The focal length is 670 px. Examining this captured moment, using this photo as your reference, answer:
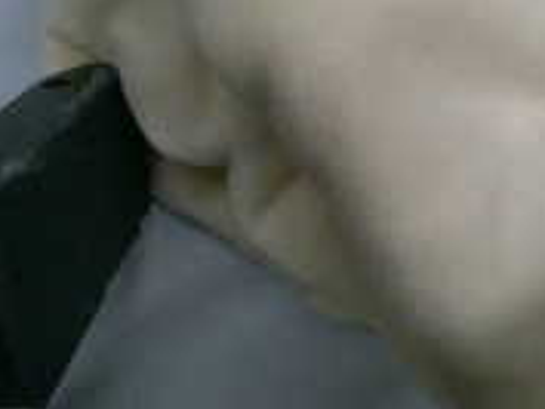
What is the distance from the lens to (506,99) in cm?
6.7

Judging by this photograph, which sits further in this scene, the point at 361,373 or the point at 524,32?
the point at 361,373

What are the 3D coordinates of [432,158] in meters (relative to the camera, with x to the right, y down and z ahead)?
(0.015, -0.004, 0.063)

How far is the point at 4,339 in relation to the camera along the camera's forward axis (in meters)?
0.07

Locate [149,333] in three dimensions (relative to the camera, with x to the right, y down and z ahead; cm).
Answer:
(-1.7, 1.8, 10.1)

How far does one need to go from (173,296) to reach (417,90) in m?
0.05

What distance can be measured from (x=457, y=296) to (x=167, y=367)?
49mm

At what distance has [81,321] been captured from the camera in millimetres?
79

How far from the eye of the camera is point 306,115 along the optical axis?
0.06 m

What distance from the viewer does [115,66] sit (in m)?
0.08

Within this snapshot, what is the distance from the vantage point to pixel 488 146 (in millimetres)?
65

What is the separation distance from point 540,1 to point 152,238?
0.06m

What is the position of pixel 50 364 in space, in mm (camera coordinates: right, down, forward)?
(-22, 16, 73)

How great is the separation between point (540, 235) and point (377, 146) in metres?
0.02

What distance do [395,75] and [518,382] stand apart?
35mm

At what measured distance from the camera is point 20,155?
67 mm

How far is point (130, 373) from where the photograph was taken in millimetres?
100

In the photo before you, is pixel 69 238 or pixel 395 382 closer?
pixel 69 238

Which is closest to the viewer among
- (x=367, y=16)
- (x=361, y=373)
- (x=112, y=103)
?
(x=367, y=16)

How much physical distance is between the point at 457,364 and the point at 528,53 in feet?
0.11

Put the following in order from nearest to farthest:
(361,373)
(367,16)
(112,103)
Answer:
(367,16) → (112,103) → (361,373)

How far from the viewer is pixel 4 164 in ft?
0.22

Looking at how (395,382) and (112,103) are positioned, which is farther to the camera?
(395,382)
